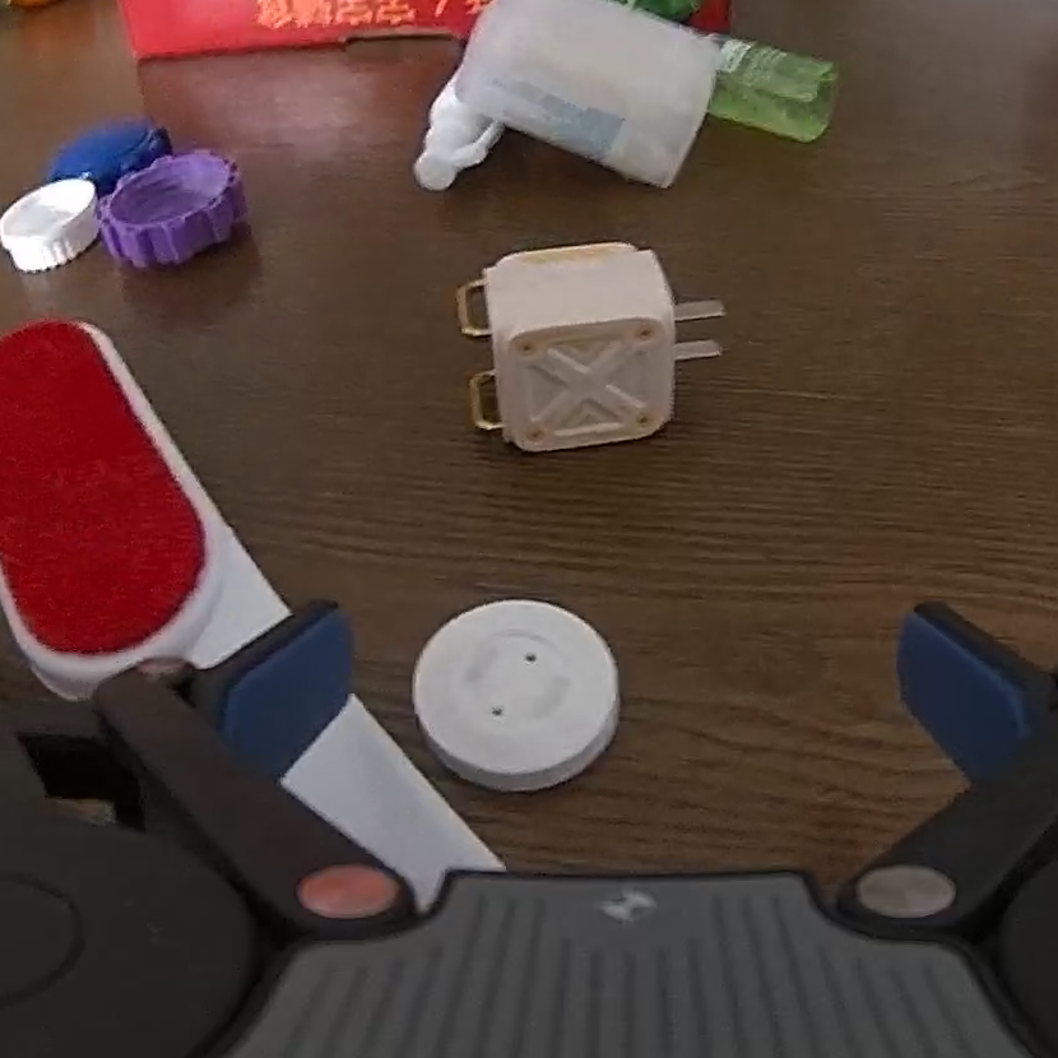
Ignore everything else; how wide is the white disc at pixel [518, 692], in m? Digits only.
0.041
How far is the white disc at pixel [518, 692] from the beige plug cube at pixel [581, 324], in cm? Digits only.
8.4
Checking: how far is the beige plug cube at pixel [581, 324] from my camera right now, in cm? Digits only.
21.7
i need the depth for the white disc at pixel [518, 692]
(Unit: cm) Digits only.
18.0
